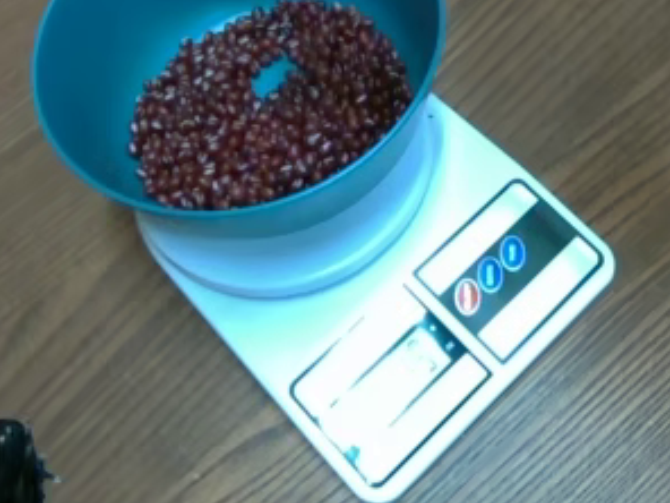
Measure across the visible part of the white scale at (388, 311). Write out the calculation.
Physical size ≈ 15.1 cm
Edges: (252, 372), (486, 138)
Size in the image = √((486 - 252)² + (372 - 138)²) = 331 px
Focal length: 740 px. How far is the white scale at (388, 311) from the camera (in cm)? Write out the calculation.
Depth = focal length · physical size / size in the image = 740 · 15.1 / 331 = 33.8 cm
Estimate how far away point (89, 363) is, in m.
0.345
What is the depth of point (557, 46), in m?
0.400
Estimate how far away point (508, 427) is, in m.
0.315
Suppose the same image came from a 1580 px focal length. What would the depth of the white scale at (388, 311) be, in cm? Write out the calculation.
Depth = focal length · physical size / size in the image = 1580 · 15.1 / 331 = 72.1 cm
